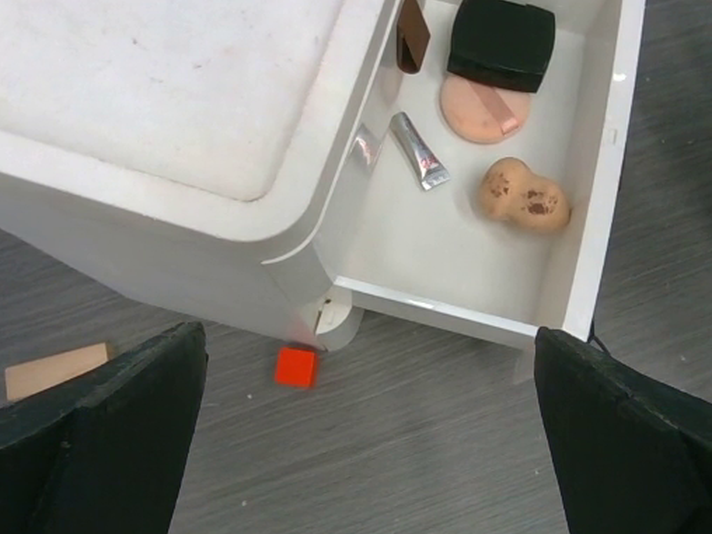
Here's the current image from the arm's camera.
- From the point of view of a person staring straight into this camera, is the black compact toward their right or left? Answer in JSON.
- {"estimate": "left"}
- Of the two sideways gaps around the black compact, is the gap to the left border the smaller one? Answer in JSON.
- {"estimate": "no"}
